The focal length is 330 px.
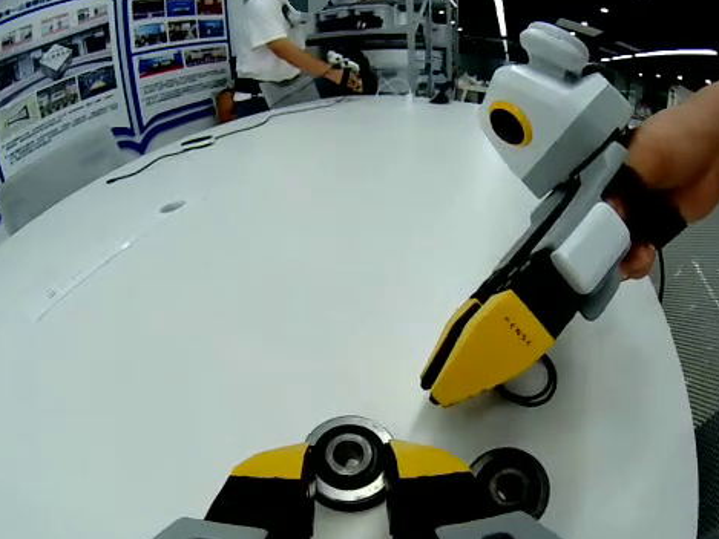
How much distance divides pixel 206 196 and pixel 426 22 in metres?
2.987

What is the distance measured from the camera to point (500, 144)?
0.528 ft

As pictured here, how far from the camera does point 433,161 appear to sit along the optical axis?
1.652ft

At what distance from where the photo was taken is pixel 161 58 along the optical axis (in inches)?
64.09

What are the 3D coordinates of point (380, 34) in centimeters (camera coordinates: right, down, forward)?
(18.4, -177.7, 197.4)

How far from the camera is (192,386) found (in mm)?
168

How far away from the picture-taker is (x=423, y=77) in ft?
8.271

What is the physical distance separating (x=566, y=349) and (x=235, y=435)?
0.696ft

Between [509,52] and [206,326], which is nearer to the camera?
[206,326]

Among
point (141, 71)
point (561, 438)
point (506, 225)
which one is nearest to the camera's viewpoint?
point (561, 438)

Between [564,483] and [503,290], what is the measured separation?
108mm

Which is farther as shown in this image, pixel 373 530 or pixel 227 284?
pixel 227 284

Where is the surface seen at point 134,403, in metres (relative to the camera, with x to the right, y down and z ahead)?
(-0.140, 0.081, 0.153)

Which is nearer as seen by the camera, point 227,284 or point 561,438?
point 561,438

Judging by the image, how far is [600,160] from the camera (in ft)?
0.358

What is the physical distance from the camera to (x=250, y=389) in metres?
0.168

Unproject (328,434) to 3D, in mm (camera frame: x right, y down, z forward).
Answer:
(-13, 71, 128)

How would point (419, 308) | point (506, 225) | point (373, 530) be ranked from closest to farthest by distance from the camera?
point (373, 530) → point (419, 308) → point (506, 225)

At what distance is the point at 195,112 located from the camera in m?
2.123

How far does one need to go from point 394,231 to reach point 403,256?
0.043 m

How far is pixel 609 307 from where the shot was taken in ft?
0.704

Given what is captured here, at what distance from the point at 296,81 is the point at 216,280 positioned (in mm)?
1494

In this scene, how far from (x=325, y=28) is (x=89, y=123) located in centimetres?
186.0
